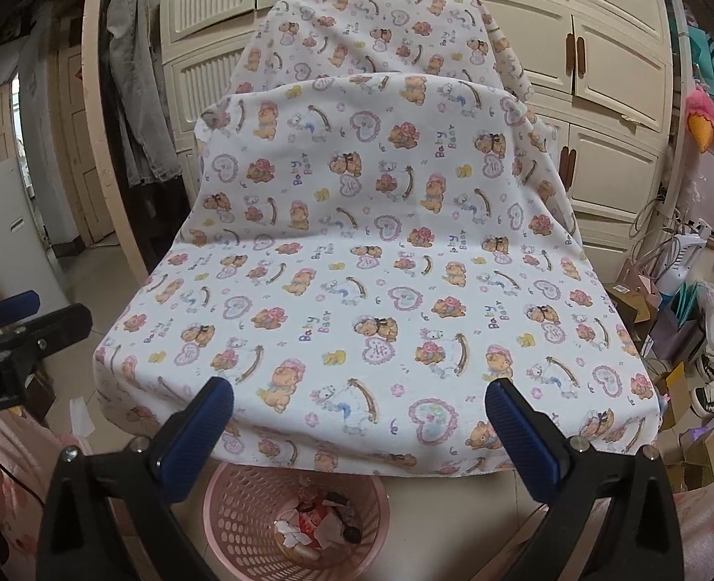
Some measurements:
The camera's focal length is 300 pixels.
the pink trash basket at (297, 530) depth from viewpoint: 16.2 inches
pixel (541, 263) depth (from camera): 12.9 inches
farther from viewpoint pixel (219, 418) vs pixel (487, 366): pixel (487, 366)
